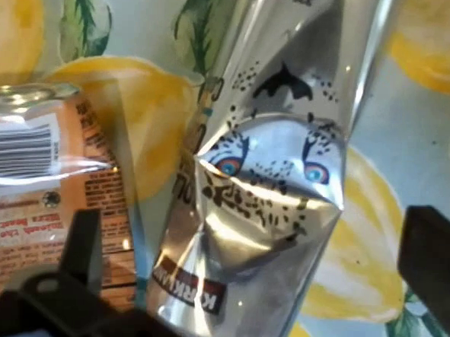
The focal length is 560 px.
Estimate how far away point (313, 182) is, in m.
0.190
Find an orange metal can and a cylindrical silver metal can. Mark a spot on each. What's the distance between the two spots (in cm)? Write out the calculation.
Orange metal can: pixel (19, 160), depth: about 21.1 cm
Cylindrical silver metal can: pixel (256, 208), depth: about 19.3 cm
Gap across the image: about 8.7 cm
Depth gap = 21.1 - 19.3 = 1.8 cm
Straight-line distance = sqrt(gap across the image^2 + depth gap^2) = sqrt(8.7^2 + 1.8^2) = 8.9 cm
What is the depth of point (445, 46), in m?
0.228
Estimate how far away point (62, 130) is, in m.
0.210
